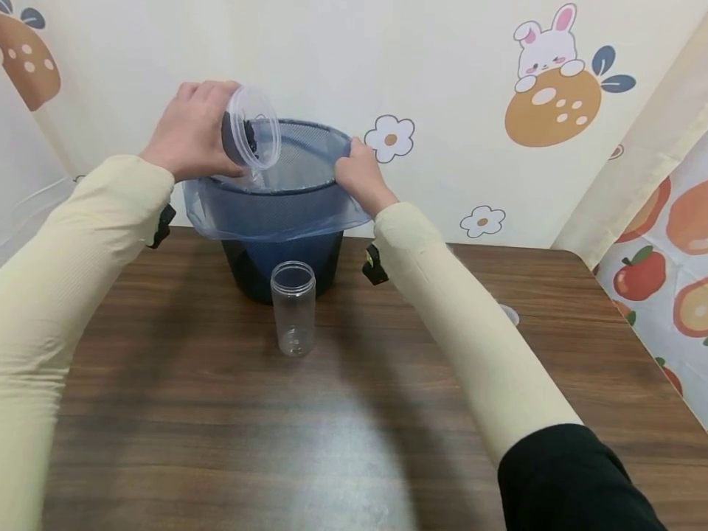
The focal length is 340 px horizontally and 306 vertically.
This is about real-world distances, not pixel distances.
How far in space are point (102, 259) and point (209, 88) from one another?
232mm

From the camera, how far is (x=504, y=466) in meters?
0.23

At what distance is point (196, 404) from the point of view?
17.64 inches

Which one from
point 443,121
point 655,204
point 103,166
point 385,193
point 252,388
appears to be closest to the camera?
point 103,166

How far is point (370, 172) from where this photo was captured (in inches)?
15.35

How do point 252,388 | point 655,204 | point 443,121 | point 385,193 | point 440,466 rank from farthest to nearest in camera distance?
point 655,204 → point 443,121 → point 252,388 → point 440,466 → point 385,193

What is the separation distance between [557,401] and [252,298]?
1.603 ft

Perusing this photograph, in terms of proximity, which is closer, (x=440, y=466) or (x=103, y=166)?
(x=103, y=166)

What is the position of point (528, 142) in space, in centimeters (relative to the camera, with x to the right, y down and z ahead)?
(29.7, -23.3, 59.6)

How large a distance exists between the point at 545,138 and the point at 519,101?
9.0cm

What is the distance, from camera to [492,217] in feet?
2.37

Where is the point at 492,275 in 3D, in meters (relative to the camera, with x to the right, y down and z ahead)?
(0.272, 0.022, 0.687)

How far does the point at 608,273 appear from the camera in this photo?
0.72m

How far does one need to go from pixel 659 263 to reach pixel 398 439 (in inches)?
22.56

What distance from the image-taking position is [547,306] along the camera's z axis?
2.104 feet

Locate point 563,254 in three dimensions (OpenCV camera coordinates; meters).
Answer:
(0.452, -0.025, 0.758)

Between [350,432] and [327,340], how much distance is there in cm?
15.9

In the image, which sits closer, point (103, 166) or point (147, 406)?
point (103, 166)

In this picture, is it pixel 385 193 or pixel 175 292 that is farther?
pixel 175 292

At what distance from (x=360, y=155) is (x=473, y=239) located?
1.487 feet

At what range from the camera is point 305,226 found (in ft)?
1.46

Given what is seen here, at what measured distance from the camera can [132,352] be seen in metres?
0.49

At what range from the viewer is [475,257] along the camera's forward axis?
0.74 metres
